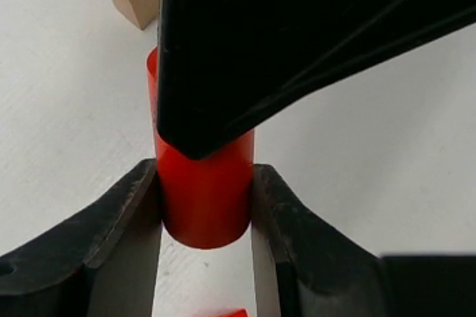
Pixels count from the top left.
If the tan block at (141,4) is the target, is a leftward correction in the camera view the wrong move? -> no
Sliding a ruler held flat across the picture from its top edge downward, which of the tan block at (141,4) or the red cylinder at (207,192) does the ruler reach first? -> the tan block
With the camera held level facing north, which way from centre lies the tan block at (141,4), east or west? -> west
